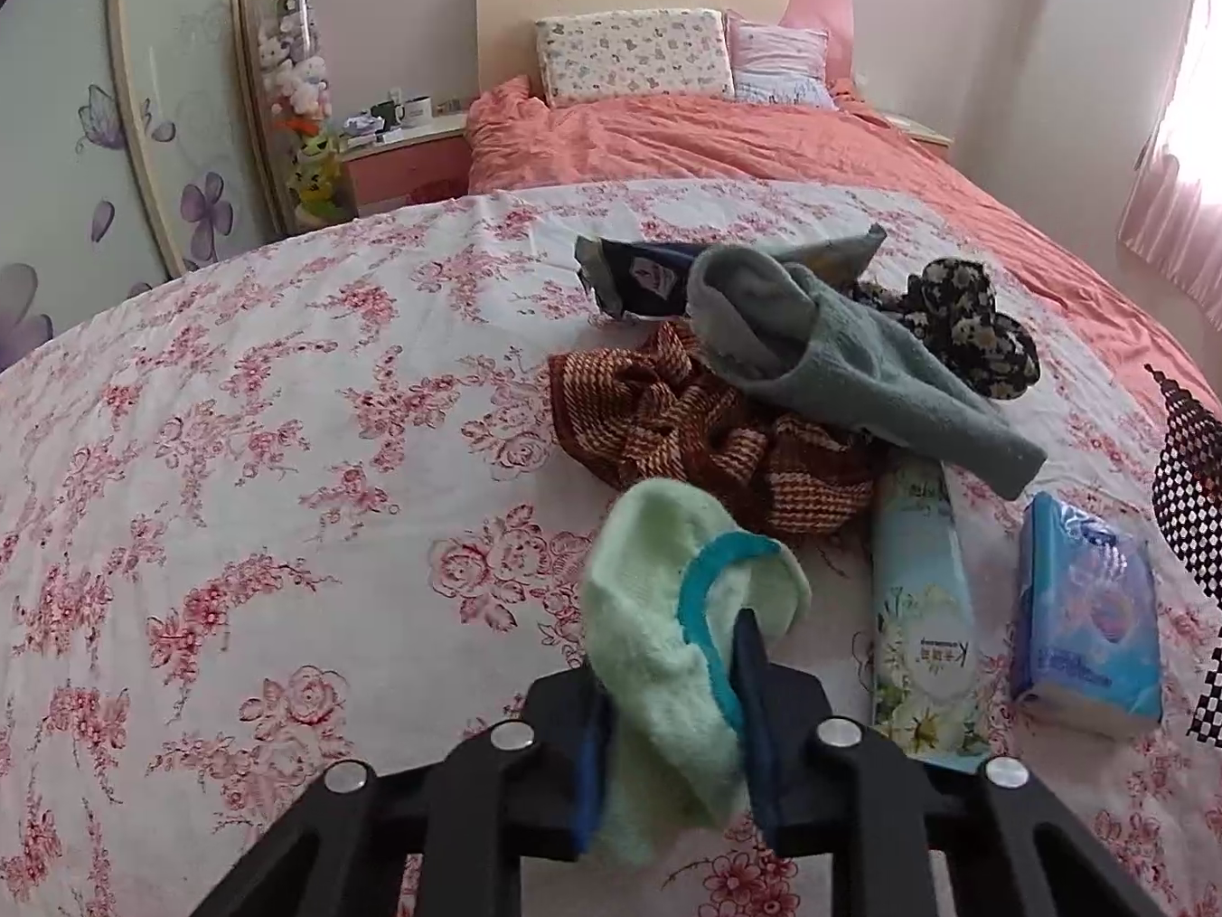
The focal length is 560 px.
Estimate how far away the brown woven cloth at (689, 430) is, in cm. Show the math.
True size ≈ 8.9 cm
Edge pixels: (570, 353), (838, 527)
Size in the image = √((838 - 570)² + (527 - 353)²) = 320 px
Distance = focal length · true size / size in the image = 560 · 8.9 / 320 = 15.6 cm
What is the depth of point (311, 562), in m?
0.141
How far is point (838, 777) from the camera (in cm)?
6.9
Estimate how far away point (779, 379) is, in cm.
13.6
